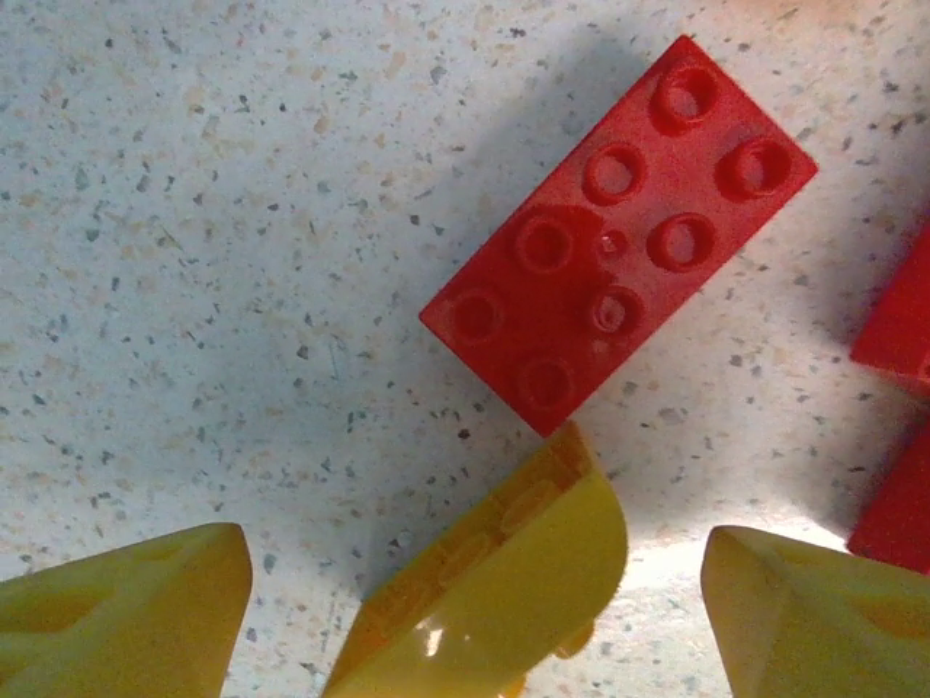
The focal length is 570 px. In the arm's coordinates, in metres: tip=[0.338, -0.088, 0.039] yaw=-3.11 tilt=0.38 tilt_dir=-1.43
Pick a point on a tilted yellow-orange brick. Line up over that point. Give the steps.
Tilted yellow-orange brick: at (494, 582)
Going straight down, the gripper lands at: (472, 556)
Gap right in the picture ~ 0.004 m
Gap up in the picture ~ -0.002 m
Picture right, in the arm's axes = (cos(yaw), sin(yaw)) = (cos(-3.11), sin(-3.11)) = (-1.000, -0.032)
Picture up, in the arm's axes = (-sin(yaw), cos(yaw)) = (0.032, -1.000)
Move = gap right * picture right + gap up * picture up = 0.004 * (-1.000, -0.032) + (-0.002) * (0.032, -1.000) = (-0.004, 0.002) m
Goal = tip + move = (0.338, -0.088) + (-0.004, 0.002) = (0.334, -0.086) m
Length of the move = sqrt((-0.004)**2 + 0.002**2) = 0.004 m
Already lined up (within 0.02 m)? 0.004 < 0.02, so yes
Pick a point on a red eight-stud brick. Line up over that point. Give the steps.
Red eight-stud brick: at (618, 298)
Going straight down, the gripper lands at: (472, 556)
Gap right in the picture ~ 0.023 m
Gap up in the picture ~ 0.042 m
Picture right, in the arm's axes = (cos(yaw), sin(yaw)) = (cos(-3.11), sin(-3.11)) = (-1.000, -0.032)
Picture up, in the arm's axes = (-sin(yaw), cos(yaw)) = (0.032, -1.000)
Move = gap right * picture right + gap up * picture up = 0.023 * (-1.000, -0.032) + 0.042 * (0.032, -1.000) = (-0.022, -0.043) m
Goal = tip + move = (0.338, -0.088) + (-0.022, -0.043) = (0.316, -0.131) m
Length of the move = sqrt((-0.022)**2 + (-0.043)**2) = 0.048 m
Already lined up (within 0.02 m)? 0.048 >= 0.02, so no
